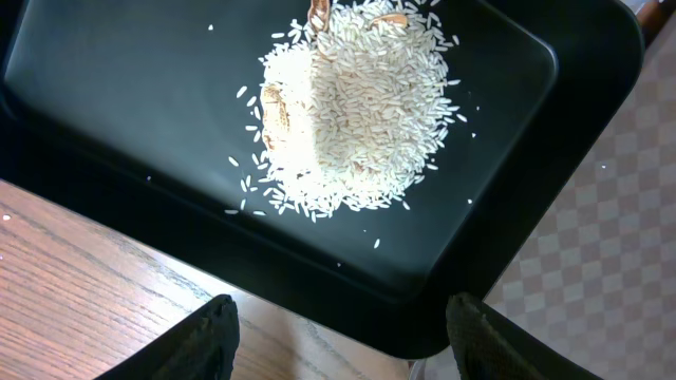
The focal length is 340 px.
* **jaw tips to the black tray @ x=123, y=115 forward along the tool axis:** 10 cm.
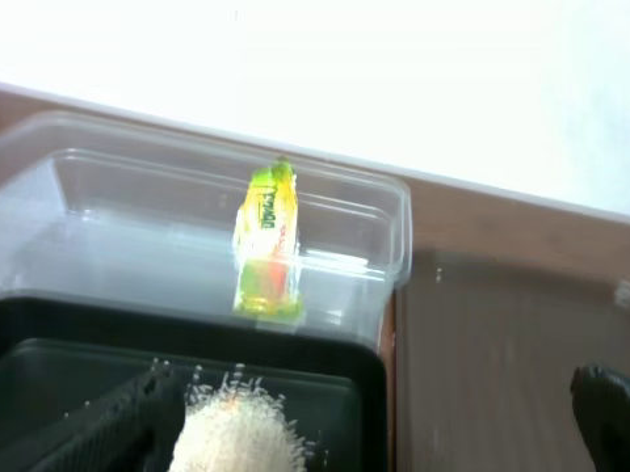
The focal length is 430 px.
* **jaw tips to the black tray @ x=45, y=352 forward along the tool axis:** 16 cm.
